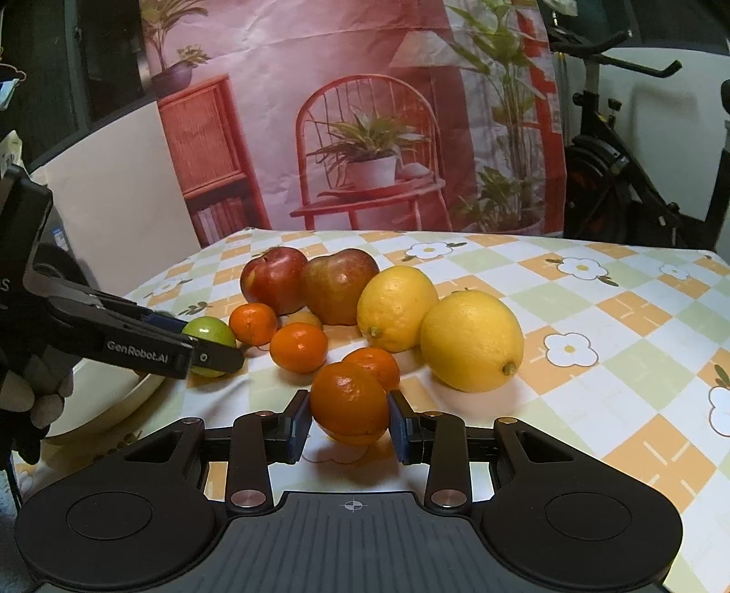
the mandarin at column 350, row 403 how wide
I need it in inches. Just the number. 1.5
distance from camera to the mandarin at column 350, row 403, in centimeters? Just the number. 12.7
